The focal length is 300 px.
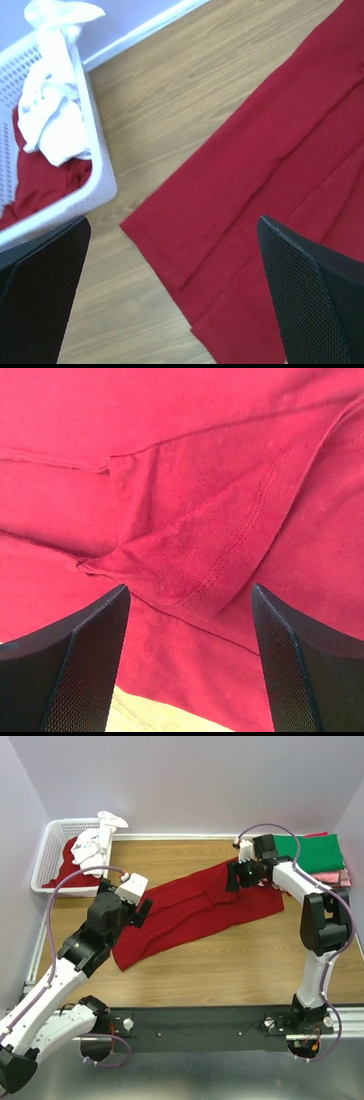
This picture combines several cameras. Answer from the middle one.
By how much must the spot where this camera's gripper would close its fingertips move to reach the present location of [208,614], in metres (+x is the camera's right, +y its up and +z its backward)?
(0.015, -0.025, -0.060)

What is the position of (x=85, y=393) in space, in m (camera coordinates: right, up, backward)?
(-0.068, 0.111, -0.214)

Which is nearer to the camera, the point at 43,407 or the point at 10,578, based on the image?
the point at 43,407

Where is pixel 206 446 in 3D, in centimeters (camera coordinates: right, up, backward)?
(1.6, 6.6, -19.0)

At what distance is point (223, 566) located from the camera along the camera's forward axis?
20.0cm

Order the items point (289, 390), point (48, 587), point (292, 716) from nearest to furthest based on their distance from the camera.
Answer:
point (292, 716), point (289, 390), point (48, 587)

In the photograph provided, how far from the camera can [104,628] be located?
0.378 ft

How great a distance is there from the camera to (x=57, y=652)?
80 mm

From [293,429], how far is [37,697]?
17.7 cm

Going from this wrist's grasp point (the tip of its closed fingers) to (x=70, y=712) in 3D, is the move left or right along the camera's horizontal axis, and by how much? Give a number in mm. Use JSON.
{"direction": "left", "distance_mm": 35}

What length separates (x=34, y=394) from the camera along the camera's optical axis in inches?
8.95

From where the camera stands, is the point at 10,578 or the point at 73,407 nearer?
the point at 73,407

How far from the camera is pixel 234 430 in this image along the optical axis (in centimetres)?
18.3

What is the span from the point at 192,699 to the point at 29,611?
0.156m

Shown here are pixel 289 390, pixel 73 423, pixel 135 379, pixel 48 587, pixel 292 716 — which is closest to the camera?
pixel 292 716

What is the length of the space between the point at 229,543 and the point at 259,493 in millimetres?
37

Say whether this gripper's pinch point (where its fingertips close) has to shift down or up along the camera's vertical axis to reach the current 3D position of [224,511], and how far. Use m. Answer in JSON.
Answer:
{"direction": "up", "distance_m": 0.045}

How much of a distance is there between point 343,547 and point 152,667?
0.165 metres

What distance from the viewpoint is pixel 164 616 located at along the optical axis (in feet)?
0.730

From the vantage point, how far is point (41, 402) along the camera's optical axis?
0.227 meters

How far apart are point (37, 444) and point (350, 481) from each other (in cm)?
22.2

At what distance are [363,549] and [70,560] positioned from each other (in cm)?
19.4

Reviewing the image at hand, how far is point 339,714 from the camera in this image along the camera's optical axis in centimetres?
5.9

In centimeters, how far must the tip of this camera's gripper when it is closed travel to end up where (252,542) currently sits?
6.5

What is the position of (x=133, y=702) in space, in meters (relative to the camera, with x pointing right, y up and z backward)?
(-0.041, -0.129, -0.253)

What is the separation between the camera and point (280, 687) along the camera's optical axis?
97mm

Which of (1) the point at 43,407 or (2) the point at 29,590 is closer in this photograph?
(1) the point at 43,407
